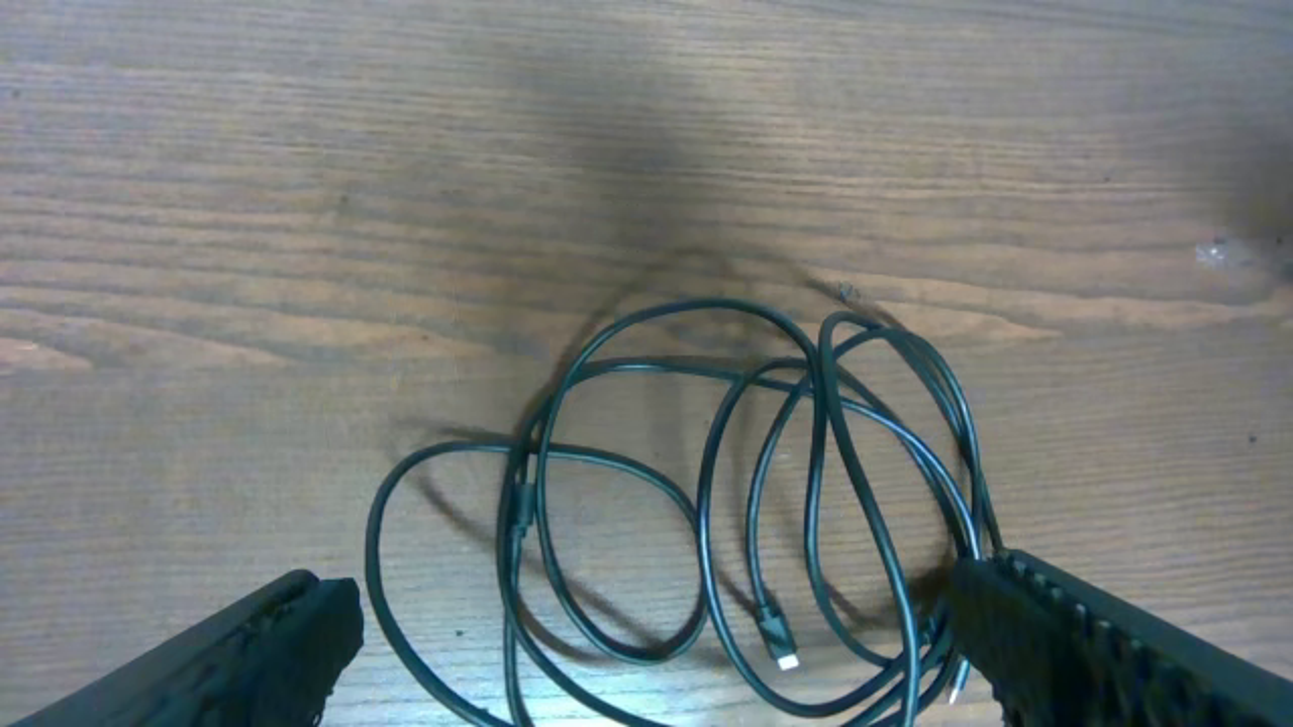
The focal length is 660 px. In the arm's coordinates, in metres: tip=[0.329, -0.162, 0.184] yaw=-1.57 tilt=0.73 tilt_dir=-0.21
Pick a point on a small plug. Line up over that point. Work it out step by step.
Small plug: at (774, 627)
Spot straight below the gripper: (565, 557)
Error right in the picture ≈ 0.090 m
Error up in the picture ≈ -0.029 m
Picture right, in the arm's axes = (cos(yaw), sin(yaw)) = (cos(-1.57), sin(-1.57)) = (0.001, -1.000)
Picture up, in the arm's axes = (-sin(yaw), cos(yaw)) = (1.000, 0.001)
Move = error right × picture right + error up × picture up = 0.090 × (0.001, -1.000) + (-0.029) × (1.000, 0.001) = (-0.029, -0.090) m
Target = tip + move = (0.329, -0.162) + (-0.029, -0.090) = (0.300, -0.252) m
Distance to move = √((-0.029)² + (-0.090)²) = 0.095 m
Already lined up (within 0.02 m)? 0.095 ≥ 0.02, so no
